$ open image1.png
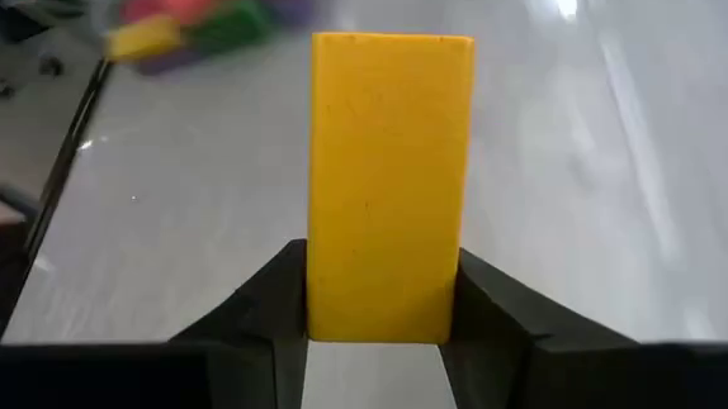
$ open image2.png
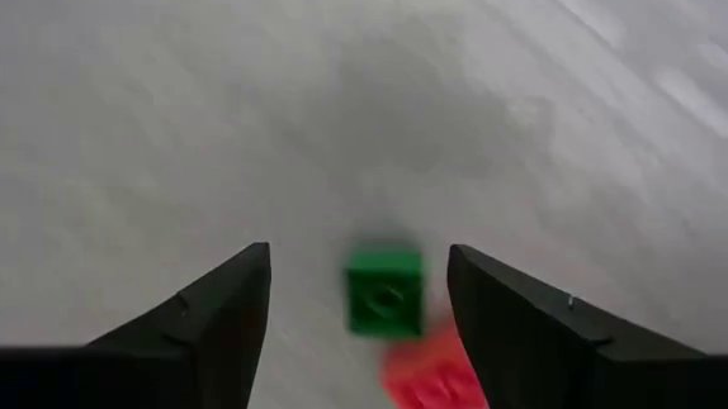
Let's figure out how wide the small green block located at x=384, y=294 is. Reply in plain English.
Probably around 3.1 cm.
